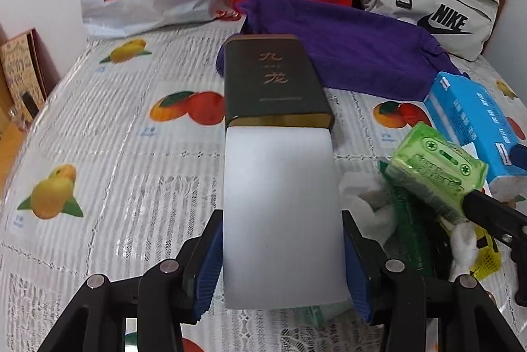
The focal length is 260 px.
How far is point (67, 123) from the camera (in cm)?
22.8
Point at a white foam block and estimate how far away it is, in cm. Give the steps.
Position in the image: (281, 212)
Endpoints: (223, 219), (340, 213)
Apparent size = √((340 - 223)² + (219 - 213)²) = 117 px
True size ≈ 4.8 cm
Depth = focal length · true size / apparent size = 260 · 4.8 / 117 = 10.7 cm
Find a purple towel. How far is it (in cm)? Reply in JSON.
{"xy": [359, 51], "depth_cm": 36.3}
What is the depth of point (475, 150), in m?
0.19
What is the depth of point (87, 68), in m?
0.29
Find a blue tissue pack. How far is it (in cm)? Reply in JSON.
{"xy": [464, 111], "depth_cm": 22.5}
